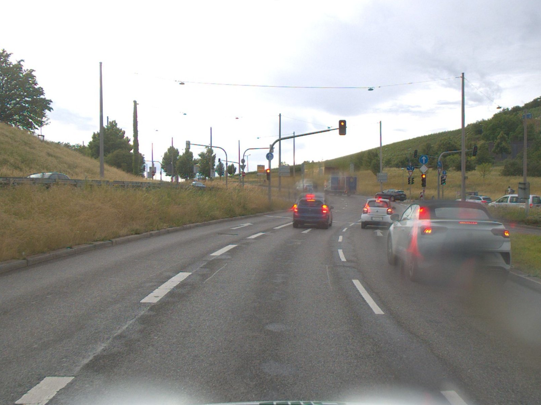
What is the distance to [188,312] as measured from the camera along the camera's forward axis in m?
7.12

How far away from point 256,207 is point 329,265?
84.5ft

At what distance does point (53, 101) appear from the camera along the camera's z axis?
2624 inches

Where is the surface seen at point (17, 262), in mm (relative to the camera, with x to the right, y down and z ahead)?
(-4893, 1103, 10585)

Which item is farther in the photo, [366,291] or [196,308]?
[366,291]

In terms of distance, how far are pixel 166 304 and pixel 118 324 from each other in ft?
3.83

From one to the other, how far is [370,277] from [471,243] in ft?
6.60

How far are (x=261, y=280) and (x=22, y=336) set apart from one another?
4625mm

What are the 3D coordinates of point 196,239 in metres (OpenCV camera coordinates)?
(-2.40, 1.15, 17.71)

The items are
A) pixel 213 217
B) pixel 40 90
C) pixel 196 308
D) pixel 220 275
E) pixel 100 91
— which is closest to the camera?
pixel 196 308

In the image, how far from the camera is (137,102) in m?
73.3

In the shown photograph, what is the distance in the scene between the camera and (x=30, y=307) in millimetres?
7253

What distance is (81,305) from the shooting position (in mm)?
7485

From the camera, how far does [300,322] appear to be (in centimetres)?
678

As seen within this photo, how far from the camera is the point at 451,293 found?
9.24 meters

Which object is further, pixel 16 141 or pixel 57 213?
pixel 16 141

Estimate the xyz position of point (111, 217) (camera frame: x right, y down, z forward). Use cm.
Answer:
(-499, 45, 1717)

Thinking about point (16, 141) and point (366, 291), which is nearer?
point (366, 291)

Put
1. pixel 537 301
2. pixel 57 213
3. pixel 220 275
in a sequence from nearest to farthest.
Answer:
pixel 537 301, pixel 220 275, pixel 57 213

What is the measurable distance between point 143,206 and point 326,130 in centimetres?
2252

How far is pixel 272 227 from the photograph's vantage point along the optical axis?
2513cm

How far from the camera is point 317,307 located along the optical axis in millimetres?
7797

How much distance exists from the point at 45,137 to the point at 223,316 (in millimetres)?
59076
